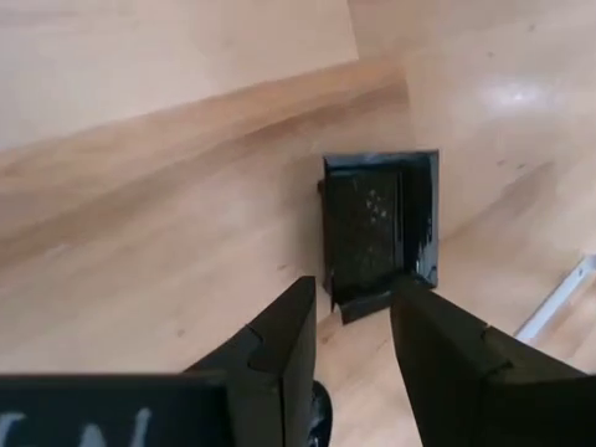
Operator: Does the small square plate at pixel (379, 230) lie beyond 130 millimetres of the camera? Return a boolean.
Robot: True
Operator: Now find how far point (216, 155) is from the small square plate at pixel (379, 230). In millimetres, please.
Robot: Approximately 72 millimetres
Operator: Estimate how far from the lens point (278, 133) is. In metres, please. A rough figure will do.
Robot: Approximately 0.14 metres
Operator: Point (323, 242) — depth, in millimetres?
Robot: Approximately 156 millimetres
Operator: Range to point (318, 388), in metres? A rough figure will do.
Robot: Approximately 0.15 metres
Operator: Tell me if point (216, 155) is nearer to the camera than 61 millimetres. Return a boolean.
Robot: False
